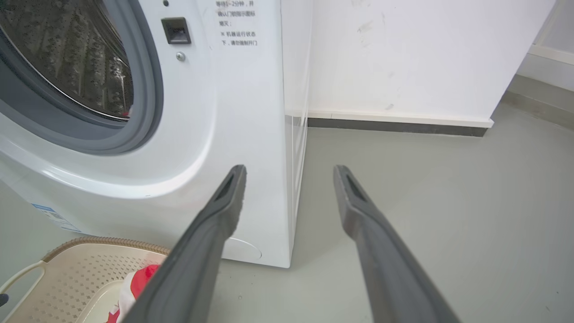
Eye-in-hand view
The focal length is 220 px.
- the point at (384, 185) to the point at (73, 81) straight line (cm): 87.6
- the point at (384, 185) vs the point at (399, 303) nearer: point at (399, 303)
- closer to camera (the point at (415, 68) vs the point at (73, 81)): point at (73, 81)
